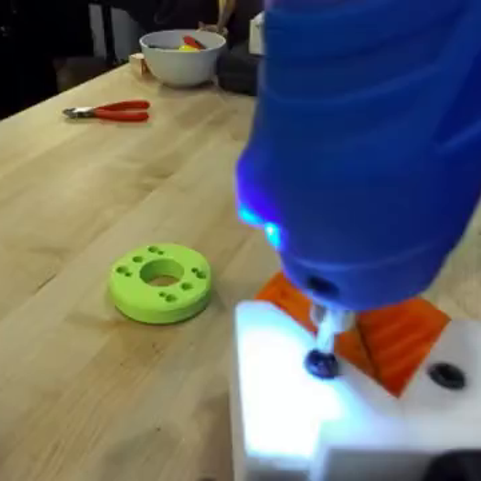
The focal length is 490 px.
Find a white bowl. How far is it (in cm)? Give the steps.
Pixel: (182, 68)
Endpoints: (144, 58), (217, 58)
Apparent span = 217 - 144 = 73 px
Physical span ~ 12.4 cm
Depth = focal length * physical span / apparent span = 490 * 12.4 / 73 = 83.2 cm
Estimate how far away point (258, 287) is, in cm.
43.4
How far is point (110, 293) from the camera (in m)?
0.426
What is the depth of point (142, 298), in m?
0.391
